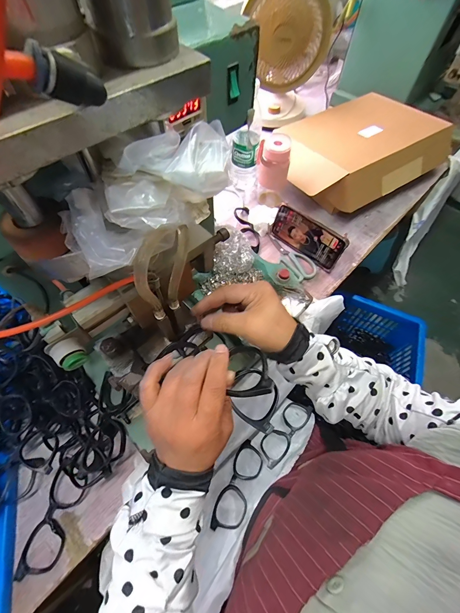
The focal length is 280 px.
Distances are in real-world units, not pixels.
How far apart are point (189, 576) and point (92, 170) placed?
32.9 cm

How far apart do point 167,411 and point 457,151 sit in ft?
3.463

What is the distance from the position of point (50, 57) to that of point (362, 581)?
0.323 meters

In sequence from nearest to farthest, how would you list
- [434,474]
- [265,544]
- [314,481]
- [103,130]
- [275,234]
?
[103,130] < [434,474] < [265,544] < [314,481] < [275,234]

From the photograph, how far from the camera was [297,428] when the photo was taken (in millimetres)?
539

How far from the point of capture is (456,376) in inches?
48.12

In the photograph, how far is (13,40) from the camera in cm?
9.6

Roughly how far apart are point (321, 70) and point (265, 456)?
1.346 m

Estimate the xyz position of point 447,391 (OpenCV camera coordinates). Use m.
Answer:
(0.944, 0.369, 1.207)

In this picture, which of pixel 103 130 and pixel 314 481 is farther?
pixel 314 481

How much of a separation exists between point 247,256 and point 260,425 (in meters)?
0.322

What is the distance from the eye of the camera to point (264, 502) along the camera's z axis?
1.333ft

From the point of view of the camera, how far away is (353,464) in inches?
11.04

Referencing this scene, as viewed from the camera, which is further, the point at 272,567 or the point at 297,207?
the point at 297,207

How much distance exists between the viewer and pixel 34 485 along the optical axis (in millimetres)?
394

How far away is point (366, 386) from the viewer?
32.3cm

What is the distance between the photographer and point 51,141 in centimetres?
10.9

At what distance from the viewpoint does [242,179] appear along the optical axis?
0.732 m

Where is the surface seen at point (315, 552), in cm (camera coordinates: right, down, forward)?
(6.7, 19.3, 21.8)

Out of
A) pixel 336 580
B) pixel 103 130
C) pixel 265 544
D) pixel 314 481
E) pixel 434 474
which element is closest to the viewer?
pixel 103 130

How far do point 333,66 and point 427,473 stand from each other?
4.532 feet

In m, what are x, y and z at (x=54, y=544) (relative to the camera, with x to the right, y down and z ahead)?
(-0.228, 0.310, 0.362)

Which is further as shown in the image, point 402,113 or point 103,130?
point 402,113
